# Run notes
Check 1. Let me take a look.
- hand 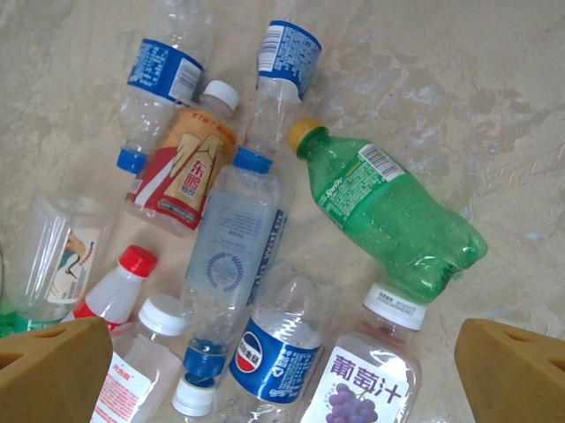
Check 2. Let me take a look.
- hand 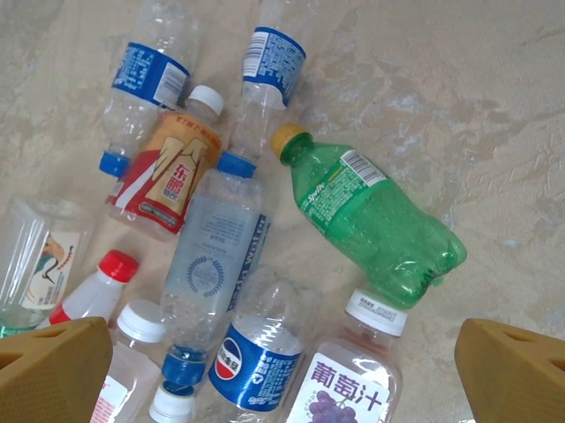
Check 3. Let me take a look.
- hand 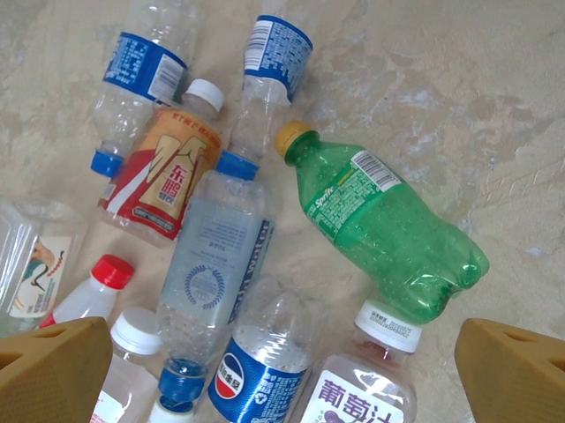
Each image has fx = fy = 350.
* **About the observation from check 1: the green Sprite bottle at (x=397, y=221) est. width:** 59 millimetres
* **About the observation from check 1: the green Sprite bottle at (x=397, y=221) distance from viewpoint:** 215 millimetres
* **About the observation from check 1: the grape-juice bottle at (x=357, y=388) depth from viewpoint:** 230 millimetres
